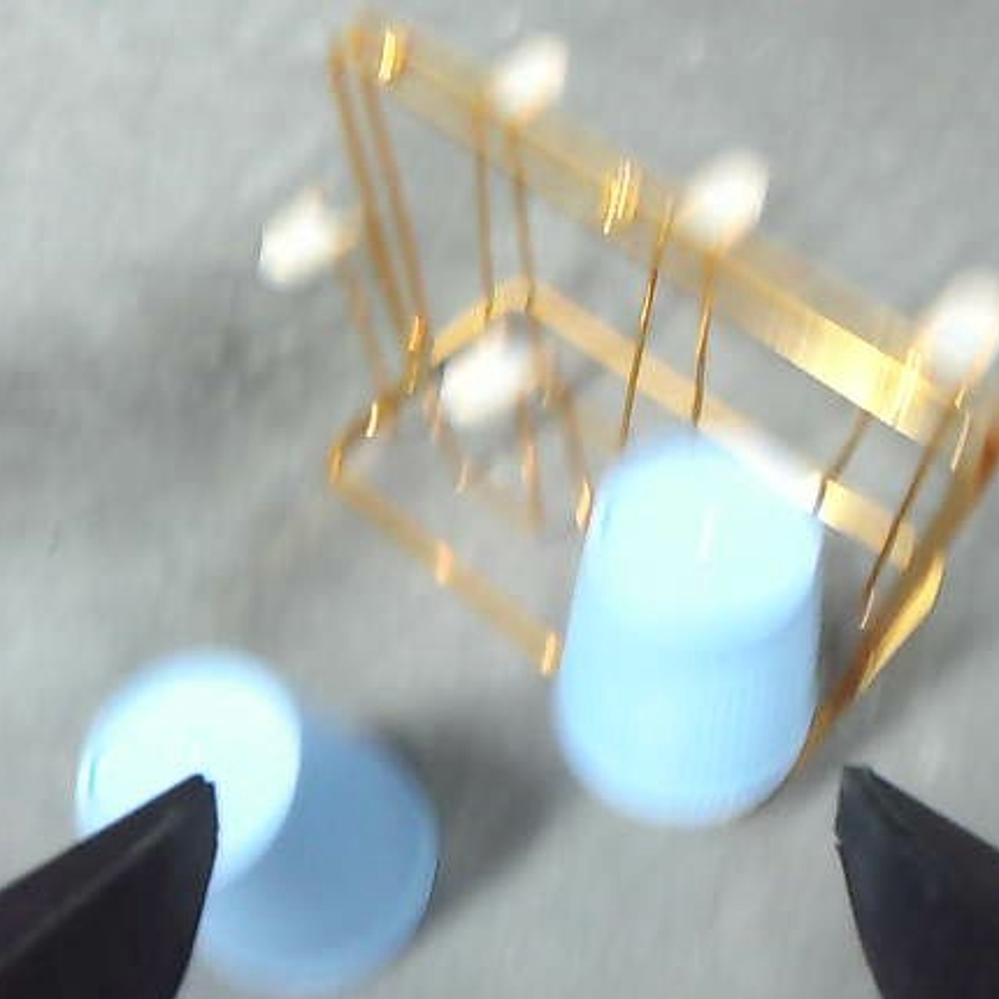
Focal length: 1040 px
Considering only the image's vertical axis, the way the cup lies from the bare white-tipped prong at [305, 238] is down.
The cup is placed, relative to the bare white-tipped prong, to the right in this shot.
